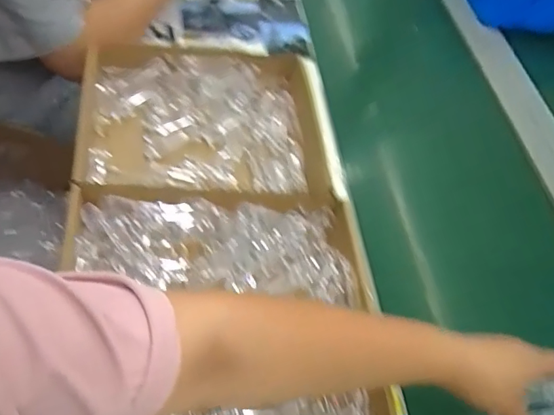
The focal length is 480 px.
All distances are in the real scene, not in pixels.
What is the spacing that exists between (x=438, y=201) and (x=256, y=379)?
137.5 cm

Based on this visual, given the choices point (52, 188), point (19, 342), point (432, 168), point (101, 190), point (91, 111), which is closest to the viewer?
point (19, 342)

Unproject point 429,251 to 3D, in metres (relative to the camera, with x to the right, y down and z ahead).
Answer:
(0.468, 0.154, 1.658)

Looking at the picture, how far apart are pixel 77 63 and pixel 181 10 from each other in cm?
27.8

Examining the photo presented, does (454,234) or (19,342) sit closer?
(19,342)

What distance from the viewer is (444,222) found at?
1618 millimetres

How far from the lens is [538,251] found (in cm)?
148.8

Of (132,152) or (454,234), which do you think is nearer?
(132,152)

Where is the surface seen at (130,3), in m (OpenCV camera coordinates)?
(-0.240, -0.322, 0.805)

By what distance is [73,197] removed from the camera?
51.6 centimetres

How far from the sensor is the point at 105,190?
530 mm

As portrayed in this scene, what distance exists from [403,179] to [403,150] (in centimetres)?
9.0

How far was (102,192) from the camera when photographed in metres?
0.529

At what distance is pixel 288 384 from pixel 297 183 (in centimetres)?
35.5

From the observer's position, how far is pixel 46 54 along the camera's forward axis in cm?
66.9

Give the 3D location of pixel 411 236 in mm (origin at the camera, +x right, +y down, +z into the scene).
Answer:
(418, 108, 1684)

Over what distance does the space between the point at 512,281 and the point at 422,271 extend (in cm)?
24.8

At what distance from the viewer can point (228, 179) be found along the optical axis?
2.046 feet

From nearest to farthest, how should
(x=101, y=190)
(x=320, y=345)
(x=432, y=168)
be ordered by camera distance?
(x=320, y=345) < (x=101, y=190) < (x=432, y=168)

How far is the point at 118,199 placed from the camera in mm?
533

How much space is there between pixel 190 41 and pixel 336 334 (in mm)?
607

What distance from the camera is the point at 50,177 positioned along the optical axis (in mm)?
832
